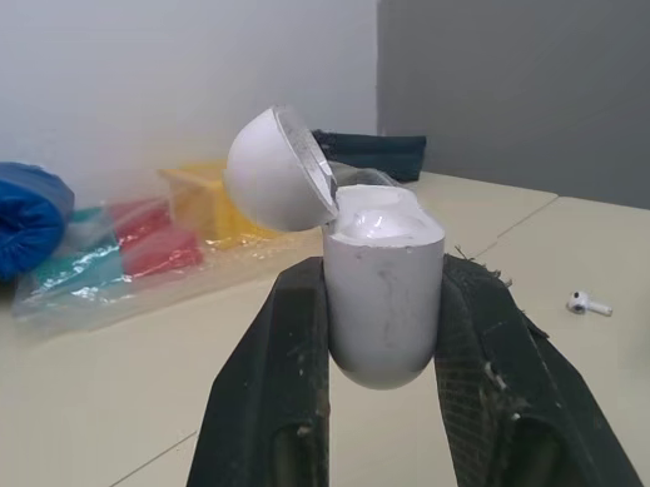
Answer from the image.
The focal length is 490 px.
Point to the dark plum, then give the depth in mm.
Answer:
I can't tell, because I don't see any dark plum.
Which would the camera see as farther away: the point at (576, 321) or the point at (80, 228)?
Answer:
The point at (80, 228), it's more distant.
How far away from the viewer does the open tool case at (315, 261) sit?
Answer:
I don't see the open tool case anywhere in the frame.
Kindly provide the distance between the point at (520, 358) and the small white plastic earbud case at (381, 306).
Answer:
Around 22 mm.
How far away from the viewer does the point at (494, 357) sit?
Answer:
It's 64 mm away.
